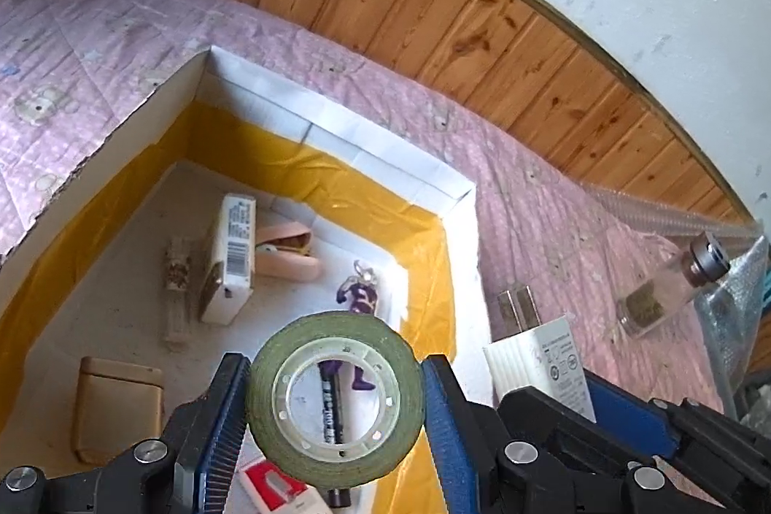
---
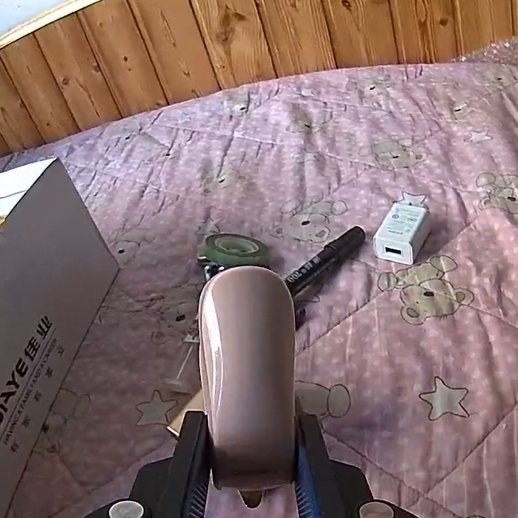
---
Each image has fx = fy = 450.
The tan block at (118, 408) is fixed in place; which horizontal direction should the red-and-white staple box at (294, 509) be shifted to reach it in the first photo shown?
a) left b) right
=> a
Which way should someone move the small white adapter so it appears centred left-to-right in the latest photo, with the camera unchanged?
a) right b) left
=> b
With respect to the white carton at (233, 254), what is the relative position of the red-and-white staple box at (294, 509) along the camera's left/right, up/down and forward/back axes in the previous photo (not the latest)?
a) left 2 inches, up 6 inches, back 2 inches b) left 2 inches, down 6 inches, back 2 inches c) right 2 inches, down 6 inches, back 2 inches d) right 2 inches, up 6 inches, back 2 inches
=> c
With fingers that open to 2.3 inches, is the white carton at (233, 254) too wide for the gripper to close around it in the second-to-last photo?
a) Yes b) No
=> b
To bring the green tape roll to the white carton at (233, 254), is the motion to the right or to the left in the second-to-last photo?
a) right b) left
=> b
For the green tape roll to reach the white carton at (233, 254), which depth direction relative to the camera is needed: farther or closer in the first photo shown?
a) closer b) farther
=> b
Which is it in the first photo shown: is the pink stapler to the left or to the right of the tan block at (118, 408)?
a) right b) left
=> a
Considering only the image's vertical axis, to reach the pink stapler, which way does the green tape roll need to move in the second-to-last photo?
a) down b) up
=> b
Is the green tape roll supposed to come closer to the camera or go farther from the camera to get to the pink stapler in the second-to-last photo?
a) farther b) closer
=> a
